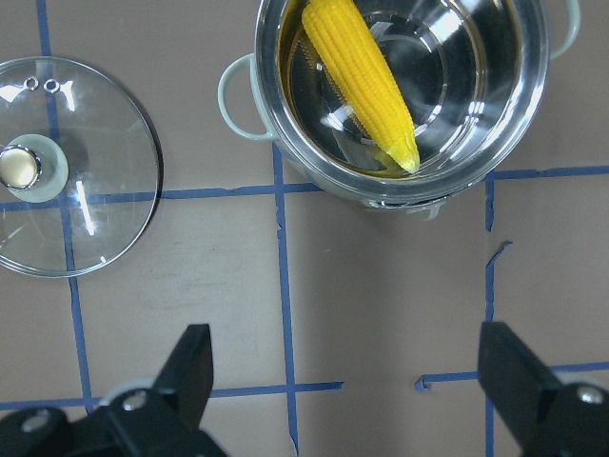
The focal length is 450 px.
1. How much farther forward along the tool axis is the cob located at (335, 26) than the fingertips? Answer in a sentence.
Depth-wise, along the approach, the cob lies in front of the fingers by 27.6 centimetres.
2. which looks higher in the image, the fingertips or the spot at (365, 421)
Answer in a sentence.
The fingertips are higher in the image.
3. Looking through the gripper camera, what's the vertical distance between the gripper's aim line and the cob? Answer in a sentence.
For the arm to point straight at the cob, its up/down shift in the gripper's own frame is 16.4 centimetres up.
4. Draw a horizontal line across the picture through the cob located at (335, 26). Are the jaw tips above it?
No.
